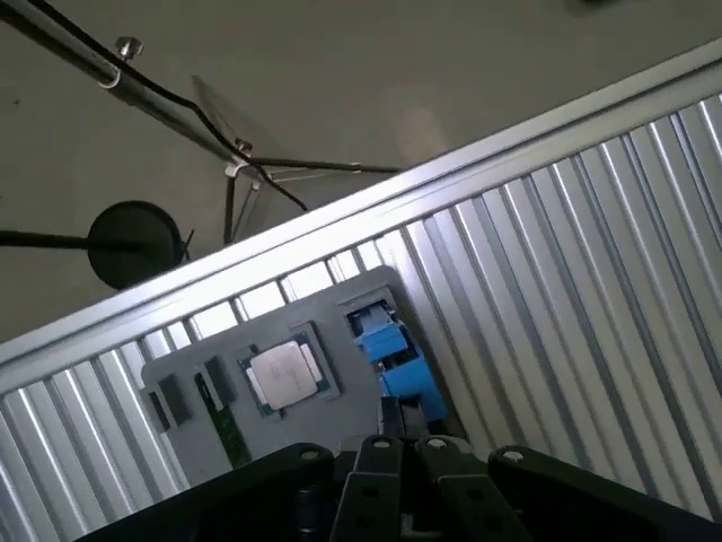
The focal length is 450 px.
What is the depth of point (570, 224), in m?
0.338
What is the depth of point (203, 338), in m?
0.338
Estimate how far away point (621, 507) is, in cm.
8.8
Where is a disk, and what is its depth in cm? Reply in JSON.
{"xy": [395, 356], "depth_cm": 19.5}
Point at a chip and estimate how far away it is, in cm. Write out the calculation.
Pixel: (283, 374)
Endpoints: (254, 389), (315, 361)
Apparent size = sqrt((315 - 254)**2 + (389 - 361)**2) = 67 px
True size ~ 4.9 cm
Distance = focal length * true size / apparent size = 450 * 4.9 / 67 = 32.9 cm
